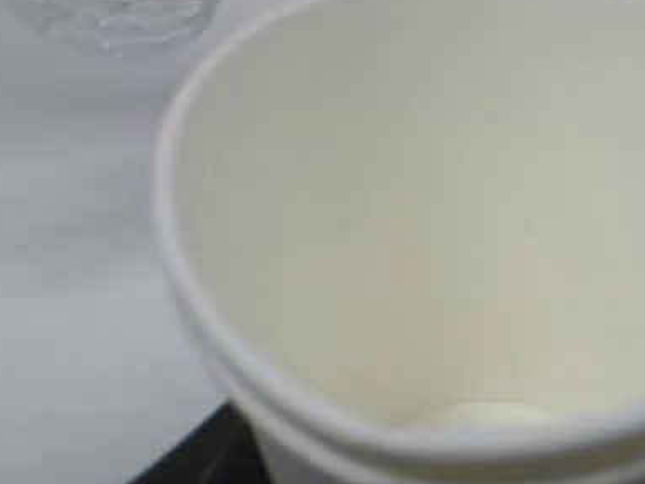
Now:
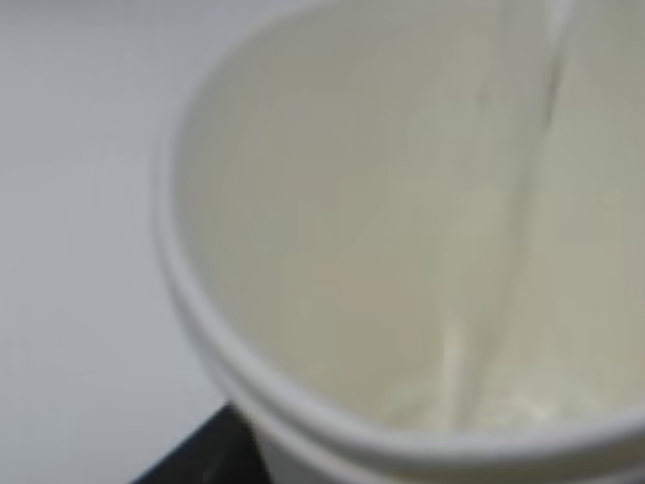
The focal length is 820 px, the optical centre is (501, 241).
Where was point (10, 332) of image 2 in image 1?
out of view
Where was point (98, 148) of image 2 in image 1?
out of view
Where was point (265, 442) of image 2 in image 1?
on the gripper
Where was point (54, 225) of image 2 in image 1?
out of view
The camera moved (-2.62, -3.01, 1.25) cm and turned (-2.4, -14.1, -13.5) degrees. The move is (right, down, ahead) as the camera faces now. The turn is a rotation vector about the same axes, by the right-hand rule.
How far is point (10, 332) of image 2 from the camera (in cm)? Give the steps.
Same point in image 1: out of view, so can't triangulate
Estimated depth ≈ 22.2 cm
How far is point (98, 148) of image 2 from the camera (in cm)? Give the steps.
Same point in image 1: out of view, so can't triangulate
Estimated depth ≈ 28.6 cm
